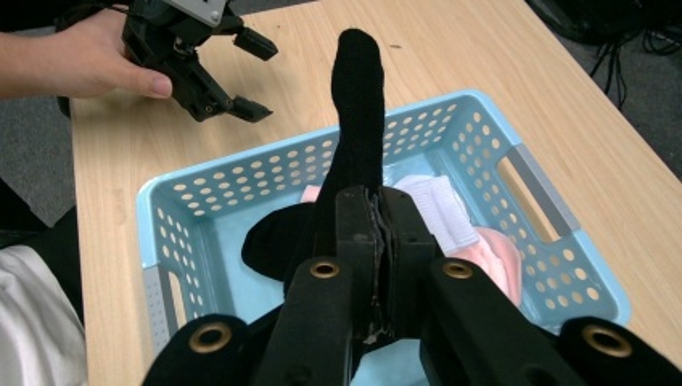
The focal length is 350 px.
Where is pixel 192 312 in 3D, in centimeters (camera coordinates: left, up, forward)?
(10.7, -8.6, 25.1)

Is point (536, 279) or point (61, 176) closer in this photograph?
point (536, 279)

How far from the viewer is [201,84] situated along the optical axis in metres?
0.294

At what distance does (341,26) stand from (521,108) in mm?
245

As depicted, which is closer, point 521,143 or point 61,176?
point 521,143

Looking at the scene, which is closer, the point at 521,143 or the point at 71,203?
the point at 521,143

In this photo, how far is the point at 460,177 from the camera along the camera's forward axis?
35.5 centimetres

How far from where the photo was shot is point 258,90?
0.400 metres

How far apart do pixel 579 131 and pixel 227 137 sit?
1.298 feet

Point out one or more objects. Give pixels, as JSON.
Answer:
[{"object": "black sock", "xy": [359, 105]}]

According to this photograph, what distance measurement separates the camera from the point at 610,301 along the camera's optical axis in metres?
0.236

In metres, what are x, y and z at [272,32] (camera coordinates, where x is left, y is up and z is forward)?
(0.085, 0.204, 0.439)

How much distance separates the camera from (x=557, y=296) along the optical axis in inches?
11.04

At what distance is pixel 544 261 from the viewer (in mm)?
283

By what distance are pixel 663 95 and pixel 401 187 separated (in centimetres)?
153.2

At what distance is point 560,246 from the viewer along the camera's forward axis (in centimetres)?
26.6

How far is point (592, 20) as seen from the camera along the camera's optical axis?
4.219ft

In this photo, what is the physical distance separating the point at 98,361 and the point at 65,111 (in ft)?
0.874
